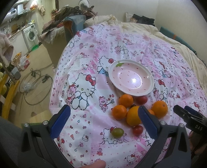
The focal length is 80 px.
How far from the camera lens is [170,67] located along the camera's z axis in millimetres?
372

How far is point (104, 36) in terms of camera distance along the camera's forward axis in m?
0.53

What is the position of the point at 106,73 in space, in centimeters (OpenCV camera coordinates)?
(1.1, -3.7, 32.1)

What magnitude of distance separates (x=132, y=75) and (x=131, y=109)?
177 millimetres

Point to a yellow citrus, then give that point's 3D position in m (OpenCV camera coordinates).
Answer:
(133,117), at (0.077, 0.090, 0.185)

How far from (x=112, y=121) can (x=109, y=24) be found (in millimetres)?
935

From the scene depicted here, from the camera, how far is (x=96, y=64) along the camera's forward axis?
0.33m

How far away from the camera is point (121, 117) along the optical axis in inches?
8.01

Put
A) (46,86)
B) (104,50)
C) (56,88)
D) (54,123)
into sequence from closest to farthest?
(54,123) < (56,88) < (104,50) < (46,86)

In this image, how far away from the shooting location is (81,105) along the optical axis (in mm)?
216

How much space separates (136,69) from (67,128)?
0.37 m

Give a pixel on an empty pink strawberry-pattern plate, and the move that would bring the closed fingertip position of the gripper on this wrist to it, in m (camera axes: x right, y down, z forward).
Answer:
[131, 77], offset (0.119, -0.057, 0.200)

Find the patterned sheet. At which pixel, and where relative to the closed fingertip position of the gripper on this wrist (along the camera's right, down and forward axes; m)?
[90,54], offset (-0.064, -0.174, 0.240)

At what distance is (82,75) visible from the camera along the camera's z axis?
0.28m

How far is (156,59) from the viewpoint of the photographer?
419 mm

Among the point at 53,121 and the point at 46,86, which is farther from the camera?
the point at 46,86

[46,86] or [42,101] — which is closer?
[42,101]

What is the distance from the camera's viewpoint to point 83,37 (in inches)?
16.69

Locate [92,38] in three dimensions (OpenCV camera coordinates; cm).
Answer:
(-7.4, -29.5, 46.2)

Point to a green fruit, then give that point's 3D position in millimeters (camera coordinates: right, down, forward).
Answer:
[117, 132], at (34, 126, 171)

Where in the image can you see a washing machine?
(30, 35)

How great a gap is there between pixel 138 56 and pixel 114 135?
0.42 metres
